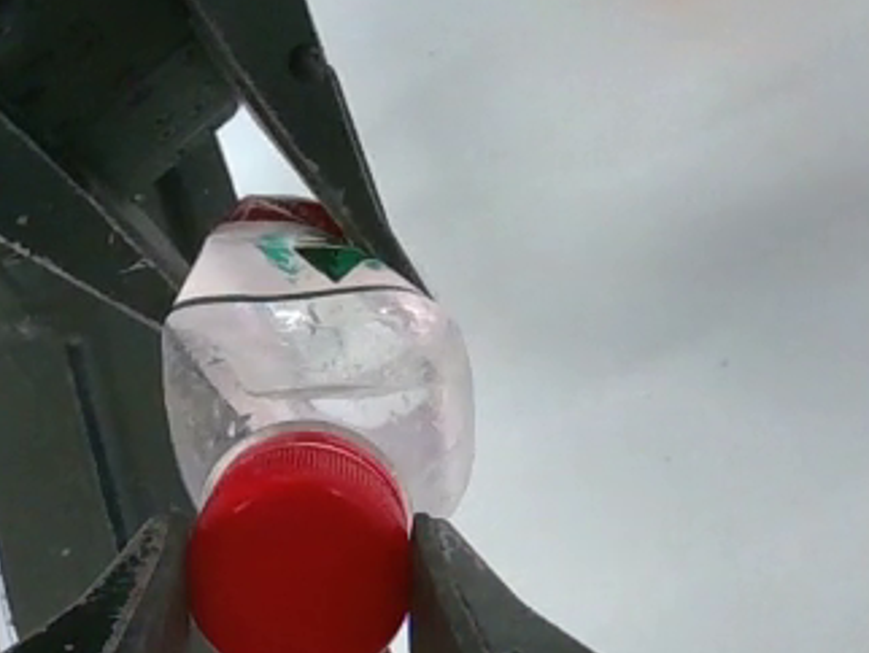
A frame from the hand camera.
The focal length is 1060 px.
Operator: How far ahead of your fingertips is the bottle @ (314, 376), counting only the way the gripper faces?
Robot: About 5.5 centimeters.
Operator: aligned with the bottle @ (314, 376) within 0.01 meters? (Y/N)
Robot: N
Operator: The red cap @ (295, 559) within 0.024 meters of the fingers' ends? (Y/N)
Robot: Y
